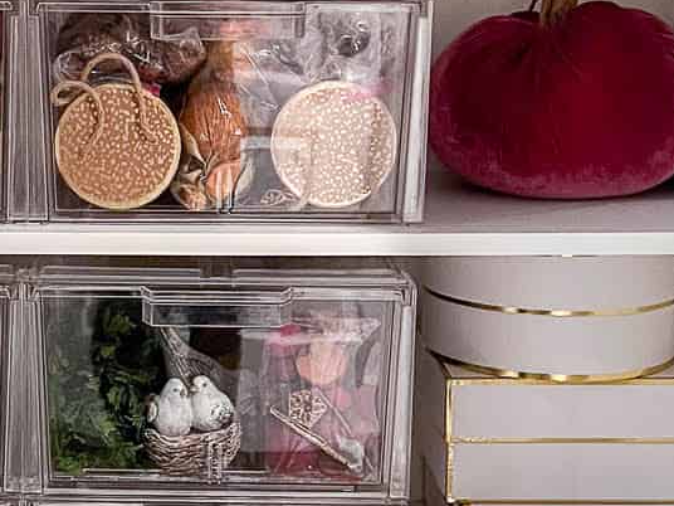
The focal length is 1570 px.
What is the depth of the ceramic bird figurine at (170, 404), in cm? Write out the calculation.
Endpoints: (170, 377), (170, 440)
Real size: about 5.2 cm
Apparent size = 440 - 377 = 63 px
Distance from the camera = focal length * real size / apparent size = 1570 * 5.2 / 63 = 129.6 cm
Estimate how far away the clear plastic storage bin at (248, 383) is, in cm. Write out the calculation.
Endpoints: (38, 373), (412, 383)
Real size: about 31.4 cm
Apparent size = sqrt((412 - 38)^2 + (383 - 373)^2) = 374 px
Distance from the camera = focal length * real size / apparent size = 1570 * 31.4 / 374 = 131.8 cm
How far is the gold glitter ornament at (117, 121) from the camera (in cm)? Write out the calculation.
Endpoints: (117, 51), (117, 213)
Real size: about 12.9 cm
Apparent size = 213 - 51 = 162 px
Distance from the camera = focal length * real size / apparent size = 1570 * 12.9 / 162 = 125.0 cm
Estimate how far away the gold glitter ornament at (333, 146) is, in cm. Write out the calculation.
Endpoints: (333, 80), (333, 212)
Real size: about 10.5 cm
Apparent size = 212 - 80 = 132 px
Distance from the camera = focal length * real size / apparent size = 1570 * 10.5 / 132 = 124.9 cm
